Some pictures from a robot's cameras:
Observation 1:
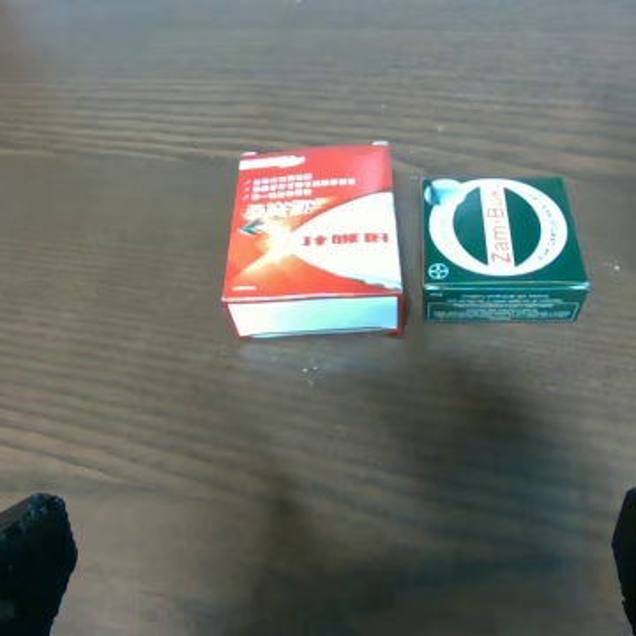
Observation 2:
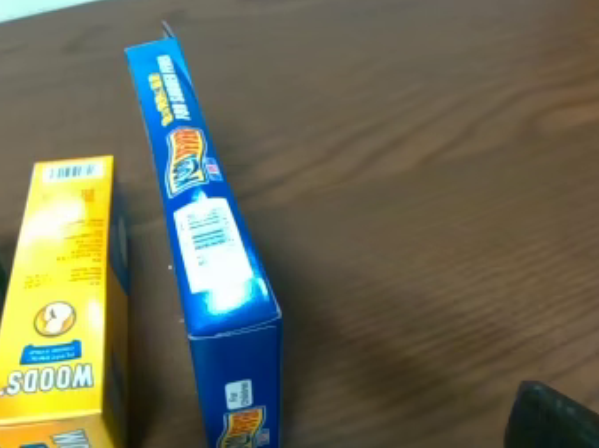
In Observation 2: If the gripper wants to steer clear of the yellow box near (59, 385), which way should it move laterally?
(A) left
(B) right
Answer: (B)
